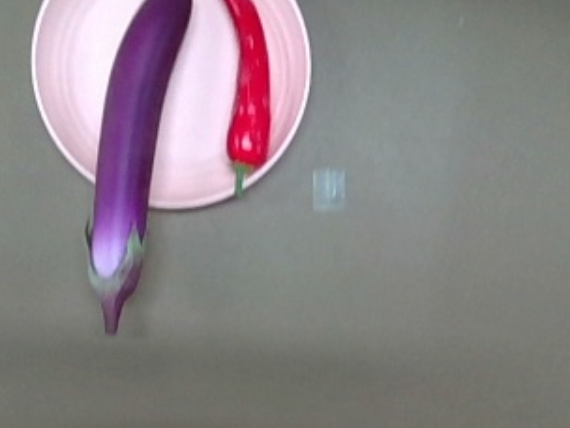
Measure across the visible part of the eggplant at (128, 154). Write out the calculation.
Actual span ≈ 3.7 cm
Edge pixels: (99, 149), (152, 159)
Span in pixels = √((152 - 99)² + (159 - 149)²) = 54 px
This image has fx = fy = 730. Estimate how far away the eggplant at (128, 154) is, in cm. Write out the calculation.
Depth = focal length · actual span / span in pixels = 730 · 3.7 / 54 = 50.0 cm
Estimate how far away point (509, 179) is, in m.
0.557
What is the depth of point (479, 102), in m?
0.550
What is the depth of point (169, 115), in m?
0.541
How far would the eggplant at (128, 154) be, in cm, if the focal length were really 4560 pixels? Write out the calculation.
Depth = focal length · actual span / span in pixels = 4560 · 3.7 / 54 = 312.4 cm
